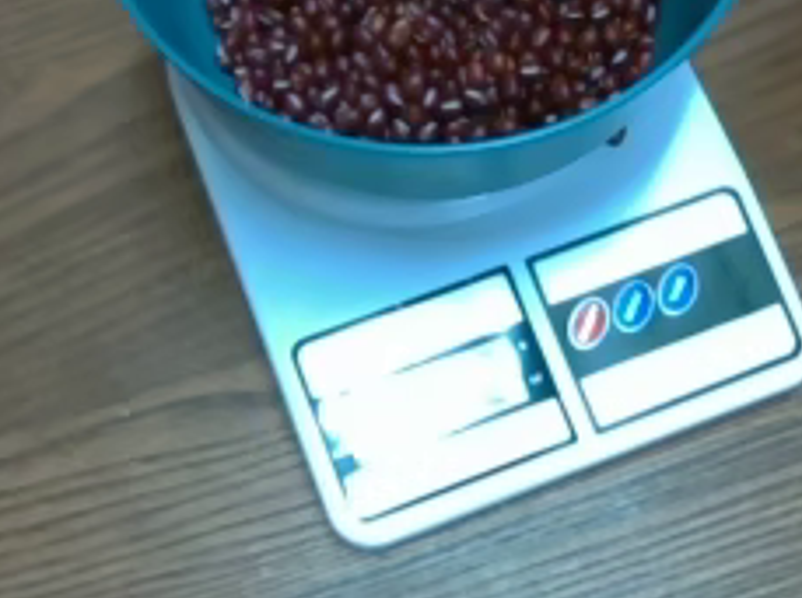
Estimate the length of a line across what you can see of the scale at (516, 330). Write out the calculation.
Real size ~ 15.1 cm
Edges: (257, 318), (730, 144)
Size in the image = sqrt((730 - 257)**2 + (318 - 144)**2) = 504 px
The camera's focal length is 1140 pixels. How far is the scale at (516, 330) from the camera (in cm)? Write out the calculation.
Distance = focal length * real size / size in the image = 1140 * 15.1 / 504 = 34.2 cm
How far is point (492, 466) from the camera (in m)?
0.325
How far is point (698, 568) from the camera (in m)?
0.333
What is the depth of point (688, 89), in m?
0.348
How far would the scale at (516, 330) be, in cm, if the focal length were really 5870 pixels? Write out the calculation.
Distance = focal length * real size / size in the image = 5870 * 15.1 / 504 = 175.9 cm
